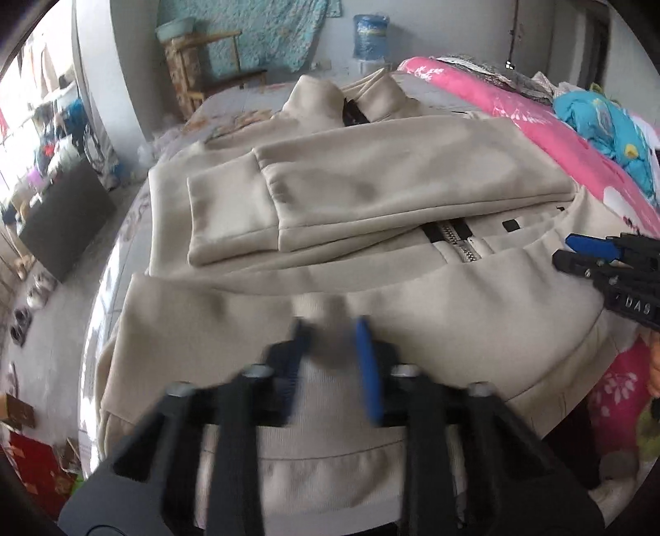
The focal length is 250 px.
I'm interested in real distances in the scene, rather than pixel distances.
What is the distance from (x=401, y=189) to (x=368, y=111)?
0.609 feet

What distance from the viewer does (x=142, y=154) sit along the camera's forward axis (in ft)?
3.621

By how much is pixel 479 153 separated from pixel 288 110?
240 mm

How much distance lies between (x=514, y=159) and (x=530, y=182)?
0.141 feet

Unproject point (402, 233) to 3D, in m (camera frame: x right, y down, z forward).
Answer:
(0.048, -0.021, 0.170)

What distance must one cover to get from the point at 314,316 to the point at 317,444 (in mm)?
66

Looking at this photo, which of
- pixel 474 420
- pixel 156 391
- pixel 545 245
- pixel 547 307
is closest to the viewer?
pixel 474 420

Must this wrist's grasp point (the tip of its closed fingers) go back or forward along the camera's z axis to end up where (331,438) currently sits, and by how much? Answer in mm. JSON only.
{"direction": "back", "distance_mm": 32}

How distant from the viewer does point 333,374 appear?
0.113 meters

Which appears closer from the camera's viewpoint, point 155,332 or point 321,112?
point 155,332

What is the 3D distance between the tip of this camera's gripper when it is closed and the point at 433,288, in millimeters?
60

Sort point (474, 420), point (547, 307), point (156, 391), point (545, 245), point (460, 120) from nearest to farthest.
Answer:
point (474, 420)
point (156, 391)
point (547, 307)
point (545, 245)
point (460, 120)

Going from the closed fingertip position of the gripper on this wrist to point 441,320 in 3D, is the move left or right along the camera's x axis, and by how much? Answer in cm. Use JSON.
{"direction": "right", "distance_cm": 5.7}

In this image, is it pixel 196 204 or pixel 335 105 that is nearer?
pixel 196 204

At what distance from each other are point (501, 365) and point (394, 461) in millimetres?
72

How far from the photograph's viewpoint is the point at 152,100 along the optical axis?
1095 mm

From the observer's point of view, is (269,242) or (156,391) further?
(269,242)

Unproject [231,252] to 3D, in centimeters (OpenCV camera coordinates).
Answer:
(-6.4, -0.7, 15.3)

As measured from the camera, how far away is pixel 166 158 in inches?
11.40

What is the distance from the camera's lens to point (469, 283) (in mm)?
131

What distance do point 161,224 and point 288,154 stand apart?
0.129m

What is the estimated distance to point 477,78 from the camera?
47.7 centimetres

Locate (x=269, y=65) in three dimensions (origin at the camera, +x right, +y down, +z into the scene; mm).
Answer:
(-461, -1462, 1408)

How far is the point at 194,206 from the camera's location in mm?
179

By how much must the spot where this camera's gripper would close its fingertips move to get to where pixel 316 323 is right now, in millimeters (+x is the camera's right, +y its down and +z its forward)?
(-7, -5, -6)

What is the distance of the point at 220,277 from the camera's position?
0.142 metres

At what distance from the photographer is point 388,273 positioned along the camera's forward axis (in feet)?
0.485
